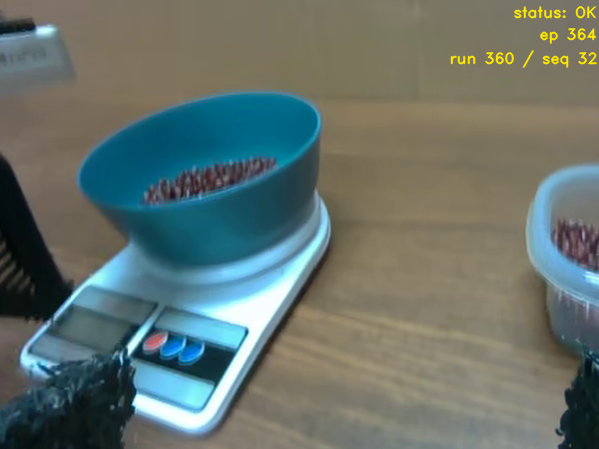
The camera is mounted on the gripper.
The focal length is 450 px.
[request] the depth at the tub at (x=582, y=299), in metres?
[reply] Roughly 0.214 m.
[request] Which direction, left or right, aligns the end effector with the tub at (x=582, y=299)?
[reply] The answer is right.
